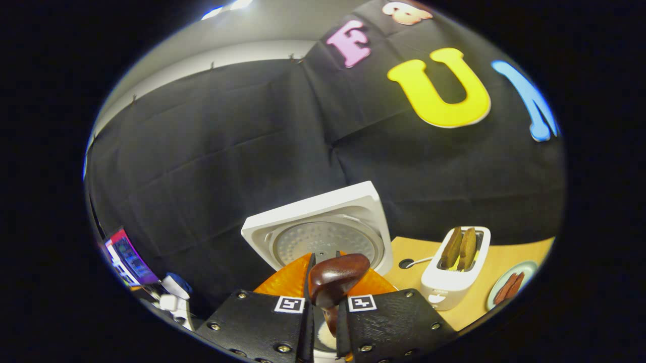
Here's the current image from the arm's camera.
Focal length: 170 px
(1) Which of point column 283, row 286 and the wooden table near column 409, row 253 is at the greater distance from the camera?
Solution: the wooden table near column 409, row 253
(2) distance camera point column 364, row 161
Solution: approx. 0.631 m
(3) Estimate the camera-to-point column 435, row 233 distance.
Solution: approx. 0.492 m
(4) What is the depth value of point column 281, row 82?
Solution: approx. 0.703 m
